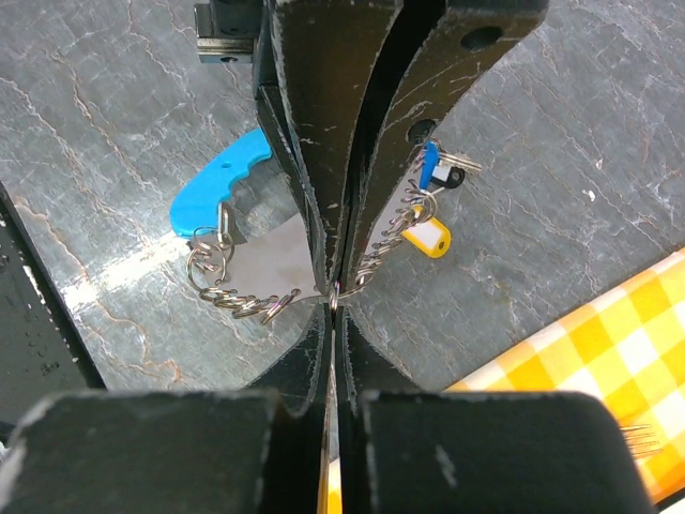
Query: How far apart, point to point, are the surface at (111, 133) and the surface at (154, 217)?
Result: 2.5 inches
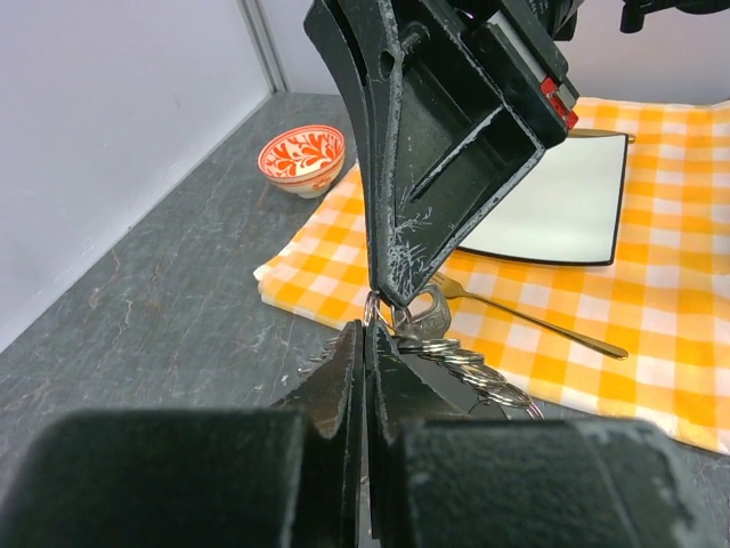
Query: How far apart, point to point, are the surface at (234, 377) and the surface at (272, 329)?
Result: 2.4 inches
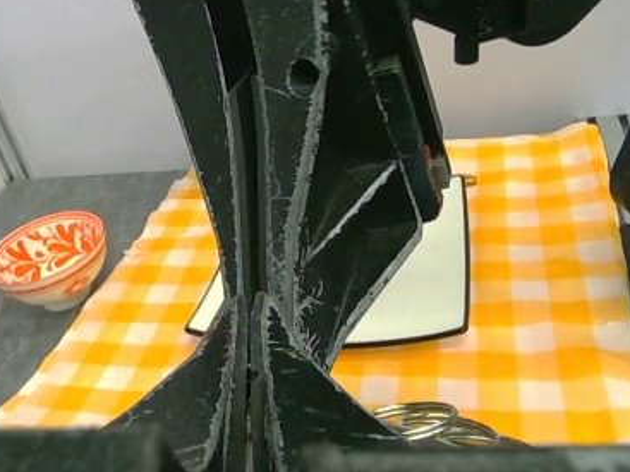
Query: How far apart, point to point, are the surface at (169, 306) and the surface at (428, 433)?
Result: 10.3 inches
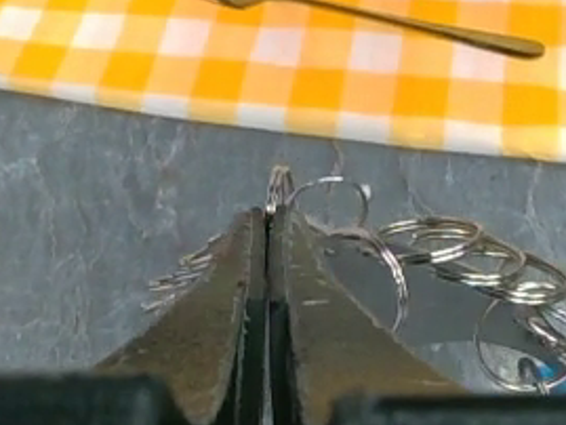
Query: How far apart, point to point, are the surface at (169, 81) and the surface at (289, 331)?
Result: 13.7 inches
